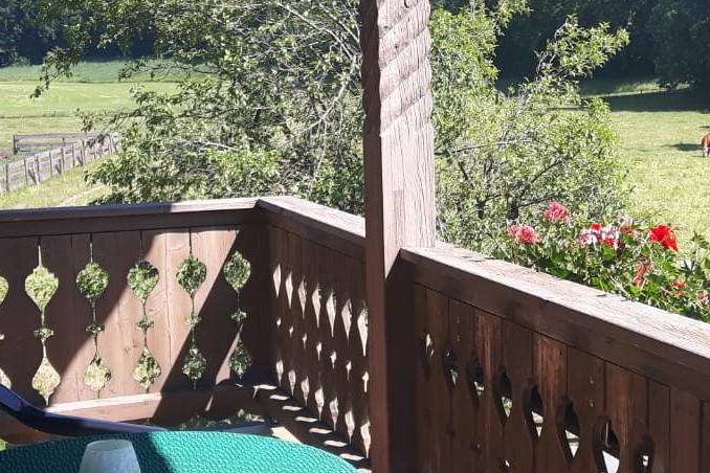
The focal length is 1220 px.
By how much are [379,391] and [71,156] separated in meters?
18.4

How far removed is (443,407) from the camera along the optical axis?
2.82 m

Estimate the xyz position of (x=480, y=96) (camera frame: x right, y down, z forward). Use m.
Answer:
(0.85, -0.95, 8.24)

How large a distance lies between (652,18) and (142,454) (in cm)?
3587

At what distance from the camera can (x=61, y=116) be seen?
27.0 metres

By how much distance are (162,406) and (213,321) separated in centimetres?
33

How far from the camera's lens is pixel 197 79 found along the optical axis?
9098 mm

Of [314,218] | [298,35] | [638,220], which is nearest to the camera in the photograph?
[314,218]

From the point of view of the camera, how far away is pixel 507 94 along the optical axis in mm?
9463

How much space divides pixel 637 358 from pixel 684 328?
9cm

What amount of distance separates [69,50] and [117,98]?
10753 mm

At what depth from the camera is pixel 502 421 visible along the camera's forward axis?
2528 mm

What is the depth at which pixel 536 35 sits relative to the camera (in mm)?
21809

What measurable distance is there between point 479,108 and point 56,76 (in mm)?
3937

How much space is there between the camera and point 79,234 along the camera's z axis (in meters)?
4.10

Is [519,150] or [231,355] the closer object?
[231,355]

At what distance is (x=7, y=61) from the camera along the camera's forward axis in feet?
53.2

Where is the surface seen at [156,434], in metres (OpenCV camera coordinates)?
(-0.35, 0.36, 2.25)

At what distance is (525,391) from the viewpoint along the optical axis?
2.38 meters

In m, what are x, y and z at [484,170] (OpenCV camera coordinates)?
(0.87, -0.45, 8.14)

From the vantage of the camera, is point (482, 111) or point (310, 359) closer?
point (310, 359)

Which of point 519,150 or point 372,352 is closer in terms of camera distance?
point 372,352

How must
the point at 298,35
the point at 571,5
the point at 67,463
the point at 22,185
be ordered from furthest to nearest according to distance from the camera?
1. the point at 571,5
2. the point at 22,185
3. the point at 298,35
4. the point at 67,463
